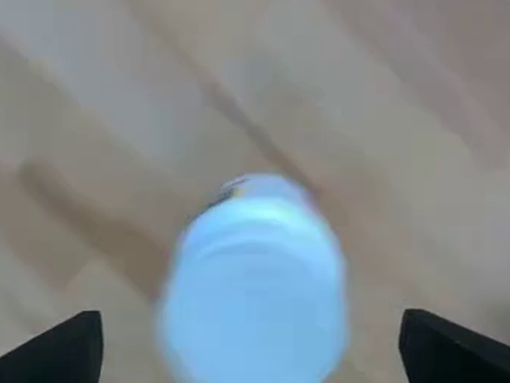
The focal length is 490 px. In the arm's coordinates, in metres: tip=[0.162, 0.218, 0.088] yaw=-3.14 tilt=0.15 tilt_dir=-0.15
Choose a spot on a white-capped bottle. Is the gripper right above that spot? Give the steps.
White-capped bottle: pixel (255, 311)
Where the gripper would land: (264, 331)
Error right in the picture ≈ -0.002 m
Error up in the picture ≈ 0.004 m
Picture right, in the arm's axes = (cos(yaw), sin(yaw)) = (cos(-3.14), sin(-3.14)) = (-1.000, -0.002)
Picture up, in the arm's axes = (-sin(yaw), cos(yaw)) = (0.002, -1.000)
Move = error right · picture right + error up · picture up = -0.002 · (-1.000, -0.002) + 0.004 · (0.002, -1.000) = (0.002, -0.004) m
Target = tip + move = (0.162, 0.218) + (0.002, -0.004) = (0.164, 0.214) m
Length of the move = √(0.002² + (-0.004)²) = 0.004 m
Lined up (within 0.02 m)? 0.004 < 0.02, so yes
